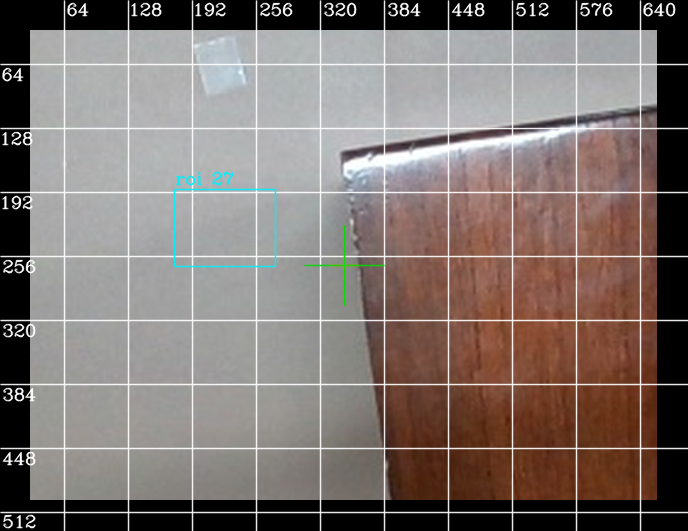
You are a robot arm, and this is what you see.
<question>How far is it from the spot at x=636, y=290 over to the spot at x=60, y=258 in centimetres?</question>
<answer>34.0 centimetres</answer>
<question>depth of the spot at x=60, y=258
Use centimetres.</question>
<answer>54.7 centimetres</answer>
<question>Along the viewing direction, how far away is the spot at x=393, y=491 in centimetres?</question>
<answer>34.1 centimetres</answer>
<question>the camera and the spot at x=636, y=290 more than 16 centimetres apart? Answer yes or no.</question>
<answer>yes</answer>
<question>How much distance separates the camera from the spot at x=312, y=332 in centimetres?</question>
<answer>54.9 centimetres</answer>
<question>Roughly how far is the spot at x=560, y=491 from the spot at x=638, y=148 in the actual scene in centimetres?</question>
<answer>12.5 centimetres</answer>
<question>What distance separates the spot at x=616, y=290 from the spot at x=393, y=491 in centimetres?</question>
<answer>10.7 centimetres</answer>
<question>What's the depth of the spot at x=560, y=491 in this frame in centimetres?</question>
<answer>34.1 centimetres</answer>
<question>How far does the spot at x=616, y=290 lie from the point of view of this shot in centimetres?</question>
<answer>33.8 centimetres</answer>
